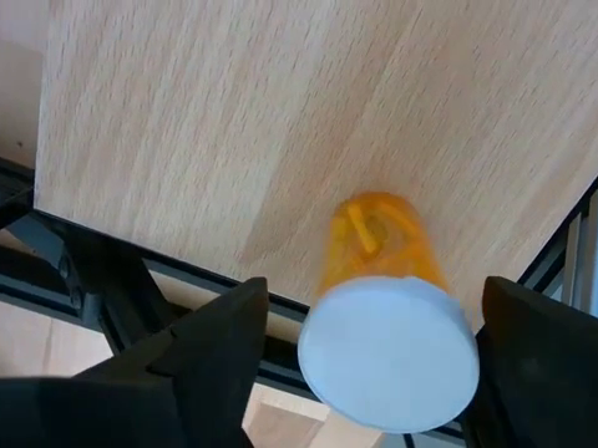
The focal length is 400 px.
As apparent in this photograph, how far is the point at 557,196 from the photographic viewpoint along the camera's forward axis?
5.74 inches

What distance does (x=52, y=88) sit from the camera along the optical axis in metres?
0.151

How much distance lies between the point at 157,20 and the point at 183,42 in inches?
0.40

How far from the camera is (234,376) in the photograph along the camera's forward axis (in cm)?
8.6

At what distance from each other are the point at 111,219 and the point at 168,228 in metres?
0.024

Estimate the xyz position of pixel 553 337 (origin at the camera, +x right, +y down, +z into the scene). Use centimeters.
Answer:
(4.6, 2.1, 6.9)

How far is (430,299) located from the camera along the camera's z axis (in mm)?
87

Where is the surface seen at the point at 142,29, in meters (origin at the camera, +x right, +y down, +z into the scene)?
(-0.051, -0.064, 0.138)

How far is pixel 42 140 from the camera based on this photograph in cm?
16.0

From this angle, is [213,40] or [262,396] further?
[262,396]

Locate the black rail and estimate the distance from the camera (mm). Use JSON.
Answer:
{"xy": [120, 266], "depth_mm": 177}

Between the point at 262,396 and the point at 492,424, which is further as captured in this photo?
the point at 262,396

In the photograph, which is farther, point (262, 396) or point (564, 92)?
point (262, 396)

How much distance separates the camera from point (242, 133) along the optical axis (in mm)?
150

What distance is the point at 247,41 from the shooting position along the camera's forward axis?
5.34 inches

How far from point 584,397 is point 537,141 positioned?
105 mm

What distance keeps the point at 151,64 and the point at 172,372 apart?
117mm

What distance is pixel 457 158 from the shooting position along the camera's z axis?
0.474 feet

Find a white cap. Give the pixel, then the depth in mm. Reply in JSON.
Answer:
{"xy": [386, 342], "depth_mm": 94}
